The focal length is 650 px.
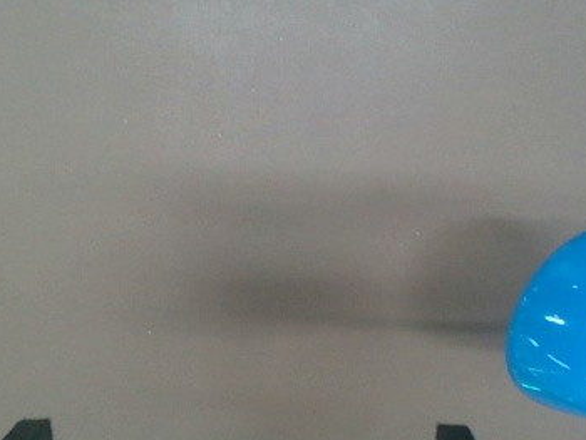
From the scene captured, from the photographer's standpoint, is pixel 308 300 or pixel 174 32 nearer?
pixel 174 32

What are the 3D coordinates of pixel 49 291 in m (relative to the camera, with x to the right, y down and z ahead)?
(-0.220, 0.065, 0.587)

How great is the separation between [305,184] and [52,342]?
275mm

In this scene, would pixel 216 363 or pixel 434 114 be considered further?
pixel 216 363

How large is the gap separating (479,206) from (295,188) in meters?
0.16

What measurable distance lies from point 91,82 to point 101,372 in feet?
0.87

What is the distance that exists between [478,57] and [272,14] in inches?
6.83

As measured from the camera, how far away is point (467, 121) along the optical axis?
543mm

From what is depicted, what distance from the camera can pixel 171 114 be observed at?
0.55 meters

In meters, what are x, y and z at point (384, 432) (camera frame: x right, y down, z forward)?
(0.085, 0.199, 0.611)

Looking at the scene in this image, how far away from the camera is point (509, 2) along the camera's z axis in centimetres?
52.0

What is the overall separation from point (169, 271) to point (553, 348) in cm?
34.2

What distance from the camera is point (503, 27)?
0.53 m

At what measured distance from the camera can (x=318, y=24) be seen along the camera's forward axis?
1.731ft

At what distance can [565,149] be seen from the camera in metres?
0.55

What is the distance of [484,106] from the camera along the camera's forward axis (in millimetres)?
539

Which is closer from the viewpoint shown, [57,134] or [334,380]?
[57,134]

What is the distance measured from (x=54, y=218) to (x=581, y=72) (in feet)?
1.53

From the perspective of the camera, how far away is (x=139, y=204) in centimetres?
56.6

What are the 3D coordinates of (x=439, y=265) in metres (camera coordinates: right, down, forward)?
(0.129, 0.040, 0.572)

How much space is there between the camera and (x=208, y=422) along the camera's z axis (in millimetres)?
612
